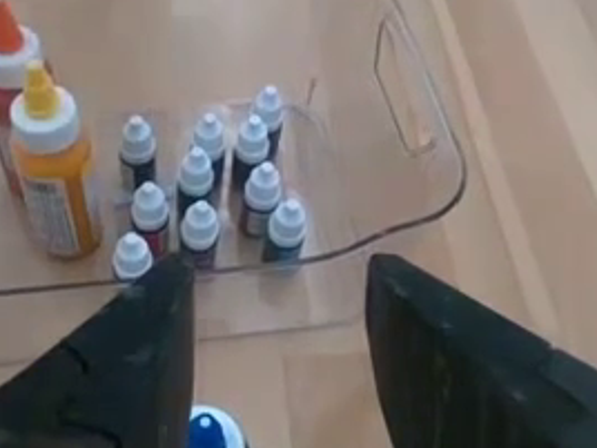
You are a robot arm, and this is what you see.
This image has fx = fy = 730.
### Not the length, the width: how wide is the yellow bottle located at [52, 148]? (Unit: centimetres) Digits only.
3.2

### Kindly provide the distance between the yellow bottle located at [52, 148] and the larger red bottle located at [7, 47]. (Unit: centimetres) Digits only.
5.2

